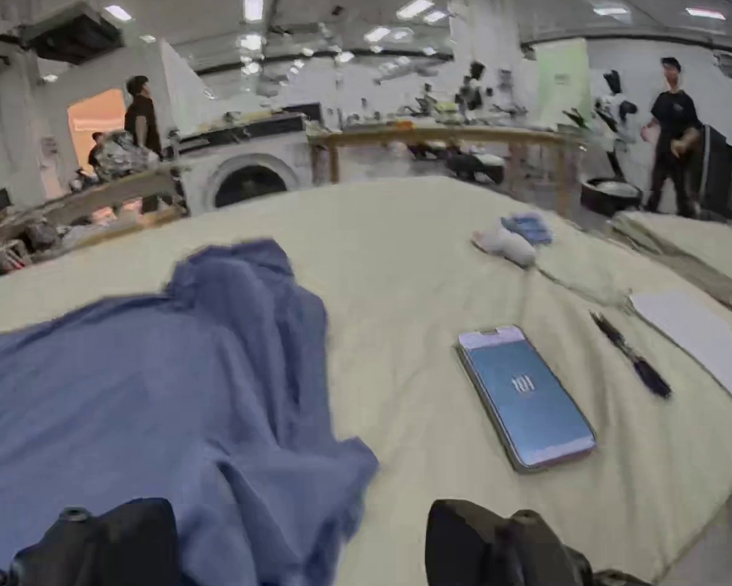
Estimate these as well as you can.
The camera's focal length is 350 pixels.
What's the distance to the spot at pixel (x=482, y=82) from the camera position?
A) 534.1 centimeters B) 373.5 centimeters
B) 373.5 centimeters
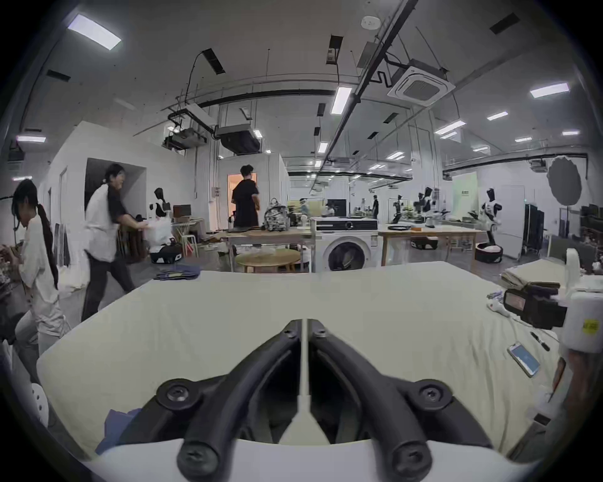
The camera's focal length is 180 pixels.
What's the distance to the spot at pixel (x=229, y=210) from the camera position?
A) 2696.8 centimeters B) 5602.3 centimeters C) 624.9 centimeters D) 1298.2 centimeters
C) 624.9 centimeters
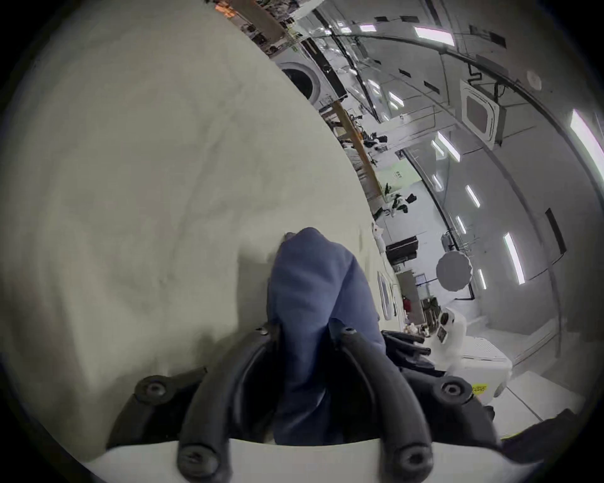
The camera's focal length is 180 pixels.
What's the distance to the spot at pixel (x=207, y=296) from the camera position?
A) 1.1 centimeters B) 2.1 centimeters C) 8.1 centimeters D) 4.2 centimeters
C) 8.1 centimeters
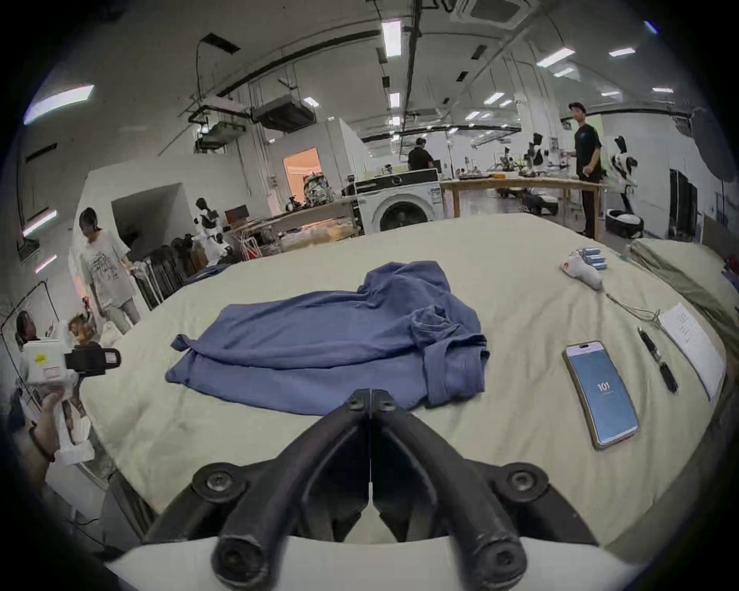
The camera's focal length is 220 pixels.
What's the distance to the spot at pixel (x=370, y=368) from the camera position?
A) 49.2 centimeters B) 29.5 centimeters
B) 29.5 centimeters
